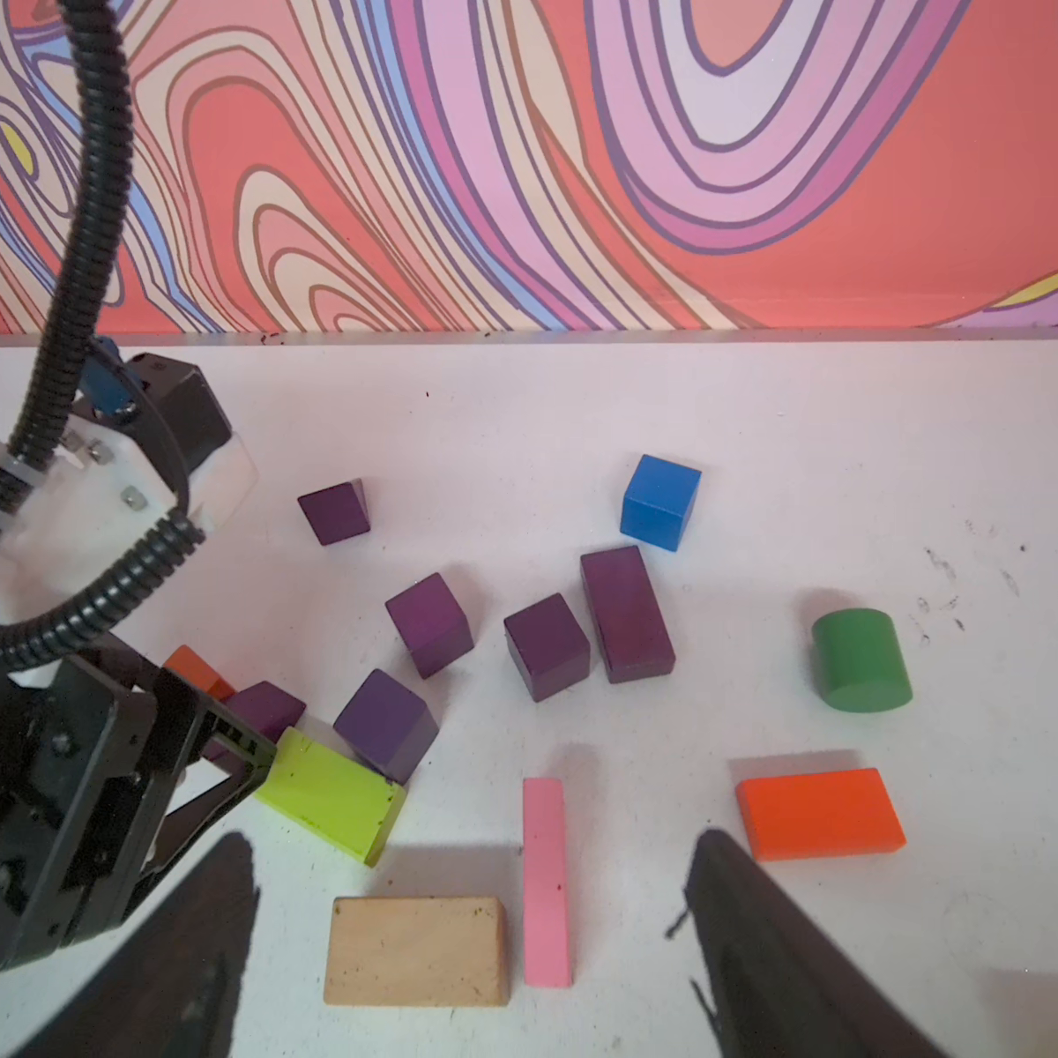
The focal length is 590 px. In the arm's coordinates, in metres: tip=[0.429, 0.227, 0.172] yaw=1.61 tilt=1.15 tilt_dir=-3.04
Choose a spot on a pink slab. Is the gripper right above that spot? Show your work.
Pink slab: at (544, 878)
Spot straight below the gripper: (525, 961)
Gap right in the picture ~ 0.008 m
Gap up in the picture ~ 0.023 m
Picture right, in the arm's axes = (cos(yaw), sin(yaw)) = (cos(1.61), sin(1.61)) = (-0.039, 0.999)
Picture up, in the arm's axes = (-sin(yaw), cos(yaw)) = (-0.999, -0.039)
Move = gap right * picture right + gap up * picture up = 0.008 * (-0.039, 0.999) + 0.023 * (-0.999, -0.039) = (-0.023, 0.007) m
Goal = tip + move = (0.429, 0.227) + (-0.023, 0.007) = (0.406, 0.234) m
Length of the move = sqrt((-0.023)**2 + 0.007**2) = 0.024 m
Lined up (within 0.02 m)? 0.024 >= 0.02, so no
